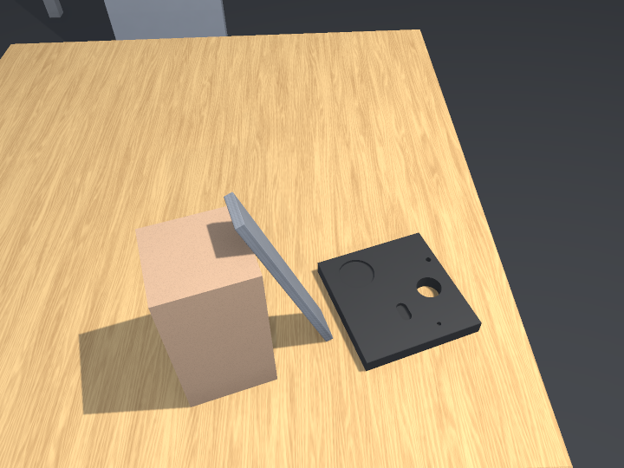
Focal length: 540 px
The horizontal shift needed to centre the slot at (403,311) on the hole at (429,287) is 5.2 cm.
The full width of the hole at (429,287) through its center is 3.2 cm.
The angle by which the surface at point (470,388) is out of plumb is 90 degrees.
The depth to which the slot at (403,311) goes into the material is 0.5 cm.
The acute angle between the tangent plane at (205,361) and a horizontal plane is 90 degrees.
